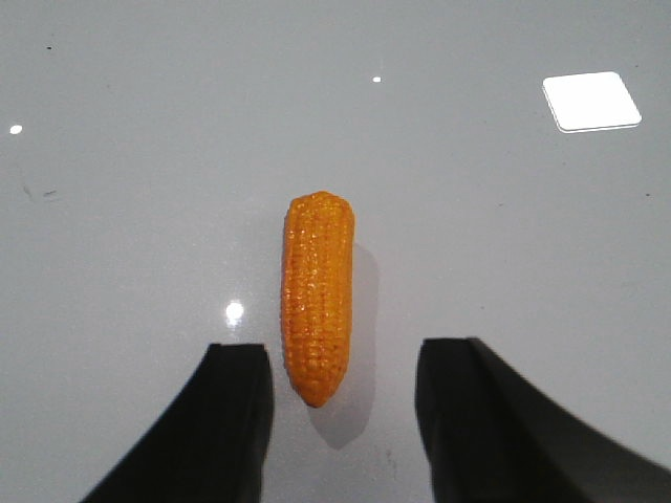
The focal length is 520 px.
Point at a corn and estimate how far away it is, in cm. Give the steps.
Location: (320, 217)
Edges: (313, 406), (319, 192)
Apparent size = √((319 − 313)² + (406 − 192)²) = 214 px
Real size ≈ 13.3 cm
Distance from the camera = focal length × real size / apparent size = 520 × 13.3 / 214 = 32.3 cm
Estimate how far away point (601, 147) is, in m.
0.390
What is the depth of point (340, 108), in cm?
44.8
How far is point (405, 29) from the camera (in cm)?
50.6
